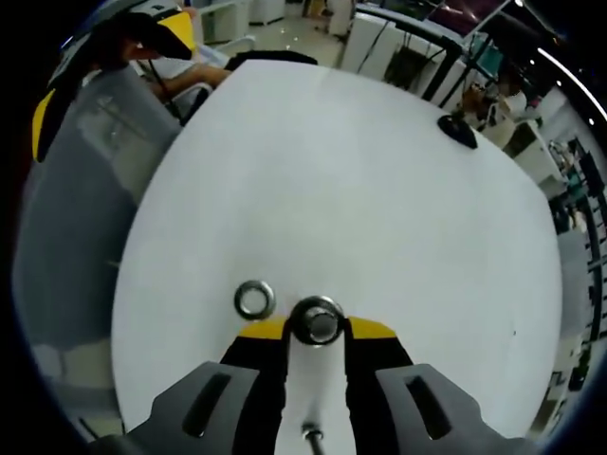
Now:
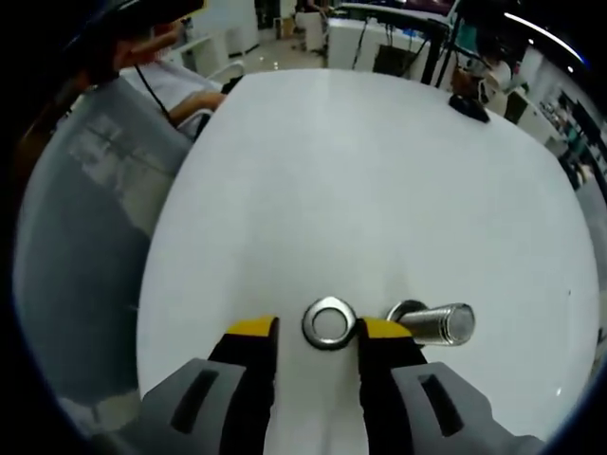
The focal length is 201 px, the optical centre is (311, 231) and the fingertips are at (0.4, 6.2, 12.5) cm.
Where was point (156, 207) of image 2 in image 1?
[146, 174]
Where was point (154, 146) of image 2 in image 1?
[147, 126]
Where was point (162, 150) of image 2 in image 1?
[154, 130]
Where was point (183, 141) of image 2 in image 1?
[173, 124]
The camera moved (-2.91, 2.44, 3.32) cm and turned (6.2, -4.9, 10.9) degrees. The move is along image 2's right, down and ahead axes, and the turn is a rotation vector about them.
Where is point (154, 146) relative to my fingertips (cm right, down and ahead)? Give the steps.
In image 1: (147, 126)
Lens distortion: large, but it mostly cancels out here
Corrected for the turn = (147, 126) rotated by (-6.2, 4.9, -10.9) degrees = (166, 185)
Disparity in y = 185 - 146 = 39 px
Pixels from centre = 185 - 231 = -46 px
Depth = (focal length * move down - pixels from centre * move ahead) / disparity = (201 * 2.44 - (-46) * 3.32) / 39 = (490.44 - (-152.72)) / 39 = 643.16 / 39 = 16.5 cm
Right of the camera ≈ -18.4 cm
Down from the camera ≈ -9.9 cm
Offset = (right, down, depth) - fingertips = (-18.4, -9.9, 16.5) - (0.4, 6.2, 12.5) = (-18.8, -16.1, 4.0) cm
Is that point where the fingertips would close? no
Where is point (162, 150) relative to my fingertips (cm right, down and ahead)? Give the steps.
In image 1: (154, 130)
Lens distortion: large, but it mostly cancels out here
Corrected for the turn = (154, 130) rotated by (-6.2, 4.9, -10.9) degrees = (173, 187)
Disparity in y = 187 - 150 = 37 px
Pixels from centre = 187 - 231 = -44 px
Depth = (focal length * move down - pixels from centre * move ahead) / disparity = (201 * 2.44 - (-44) * 3.32) / 37 = (490.44 - (-146.08)) / 37 = 636.52 / 37 = 17.2 cm
Right of the camera ≈ -17.3 cm
Down from the camera ≈ -9.4 cm
Offset = (right, down, depth) - fingertips = (-17.3, -9.4, 17.2) - (0.4, 6.2, 12.5) = (-17.7, -15.6, 4.7) cm
Is that point where the fingertips would close? no
